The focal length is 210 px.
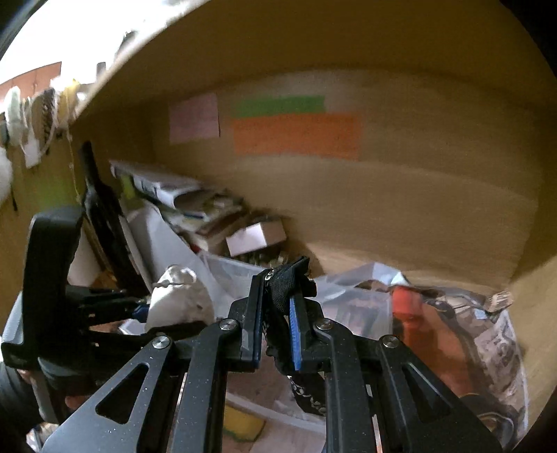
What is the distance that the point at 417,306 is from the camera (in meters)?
0.274

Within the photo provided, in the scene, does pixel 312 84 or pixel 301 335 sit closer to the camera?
pixel 301 335

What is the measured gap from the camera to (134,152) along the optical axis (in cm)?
40.3

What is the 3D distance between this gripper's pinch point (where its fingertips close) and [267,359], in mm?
152

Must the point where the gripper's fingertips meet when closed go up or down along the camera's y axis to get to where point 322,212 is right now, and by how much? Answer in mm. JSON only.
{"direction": "up", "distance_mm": 65}

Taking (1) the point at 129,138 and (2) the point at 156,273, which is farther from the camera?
(1) the point at 129,138

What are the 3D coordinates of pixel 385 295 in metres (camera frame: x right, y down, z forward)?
(0.127, 0.073, 0.212)

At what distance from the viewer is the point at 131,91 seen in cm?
19.6

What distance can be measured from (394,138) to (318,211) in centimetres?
16.0

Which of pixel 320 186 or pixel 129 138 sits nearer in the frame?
pixel 320 186

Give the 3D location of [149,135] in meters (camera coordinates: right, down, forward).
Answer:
(-0.304, -0.235, 0.426)

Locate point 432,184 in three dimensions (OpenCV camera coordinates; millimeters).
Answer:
(210, -62, 222)

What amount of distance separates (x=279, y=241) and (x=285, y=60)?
26.6 cm

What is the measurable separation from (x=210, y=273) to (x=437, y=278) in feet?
1.197

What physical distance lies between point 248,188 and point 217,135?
114 millimetres

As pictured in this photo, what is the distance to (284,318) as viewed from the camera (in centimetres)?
10.3

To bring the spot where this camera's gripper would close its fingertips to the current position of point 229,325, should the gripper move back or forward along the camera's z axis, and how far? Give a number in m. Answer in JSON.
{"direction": "back", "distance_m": 0.049}

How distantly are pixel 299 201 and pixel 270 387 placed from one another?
0.265 m

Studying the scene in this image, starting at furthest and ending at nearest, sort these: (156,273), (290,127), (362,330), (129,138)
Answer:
(129,138) > (156,273) > (290,127) > (362,330)

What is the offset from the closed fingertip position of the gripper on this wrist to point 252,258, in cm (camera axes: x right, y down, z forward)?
(-3.4, 0.7, 20.7)

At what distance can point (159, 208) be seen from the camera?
0.319m

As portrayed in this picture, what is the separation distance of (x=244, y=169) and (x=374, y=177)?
21.4 cm

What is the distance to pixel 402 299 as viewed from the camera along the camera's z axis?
0.291 meters

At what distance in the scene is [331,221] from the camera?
0.325 m

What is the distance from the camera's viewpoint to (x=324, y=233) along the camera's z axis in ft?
1.111

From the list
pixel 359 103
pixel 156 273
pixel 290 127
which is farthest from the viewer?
pixel 156 273

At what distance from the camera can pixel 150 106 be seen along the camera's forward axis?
0.370 metres
